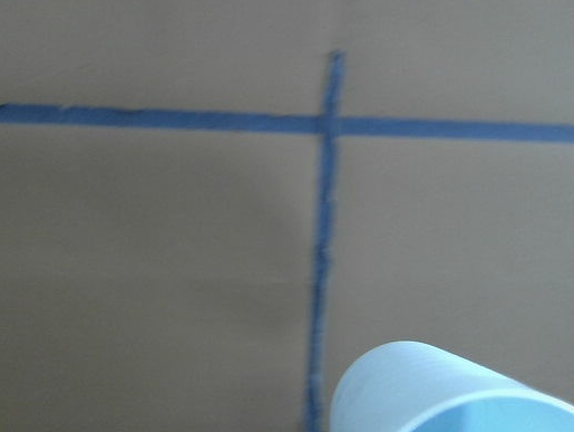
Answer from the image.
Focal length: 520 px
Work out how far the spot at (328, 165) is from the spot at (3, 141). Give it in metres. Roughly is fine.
0.16 m.

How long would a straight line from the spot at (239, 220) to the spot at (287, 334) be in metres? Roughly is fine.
0.07 m.

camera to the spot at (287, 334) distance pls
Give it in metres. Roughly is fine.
0.27 m.

